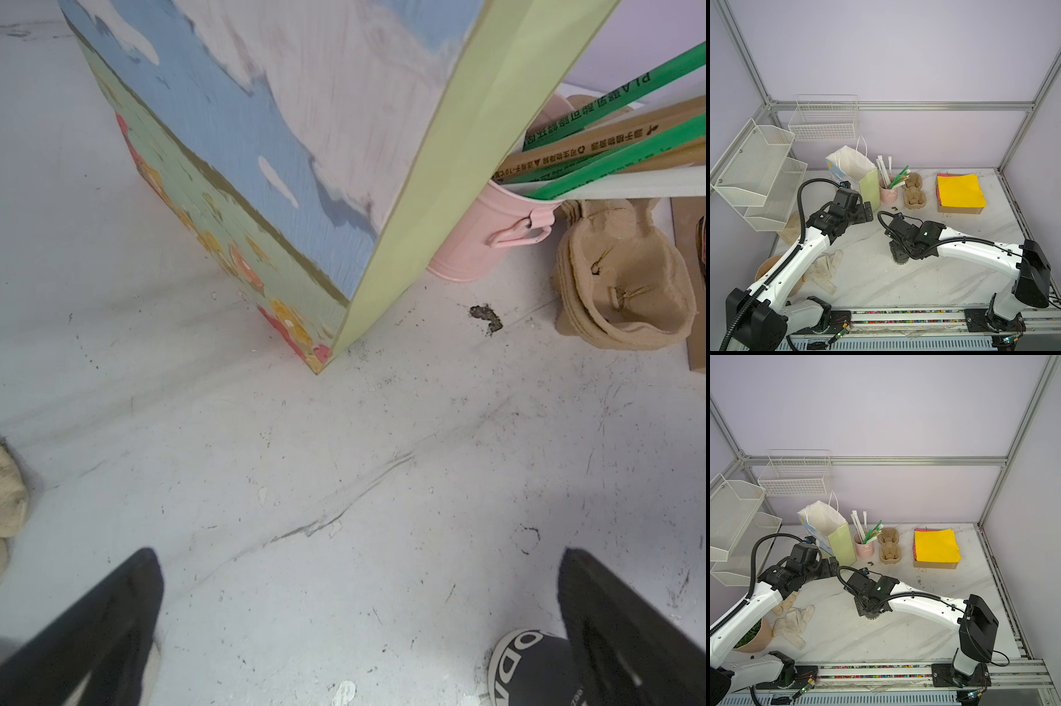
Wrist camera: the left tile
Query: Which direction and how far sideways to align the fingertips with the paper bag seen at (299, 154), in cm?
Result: 1.8 cm to the left.
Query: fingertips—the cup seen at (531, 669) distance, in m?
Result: About 0.228 m.
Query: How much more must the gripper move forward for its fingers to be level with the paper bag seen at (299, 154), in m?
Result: About 0.071 m.
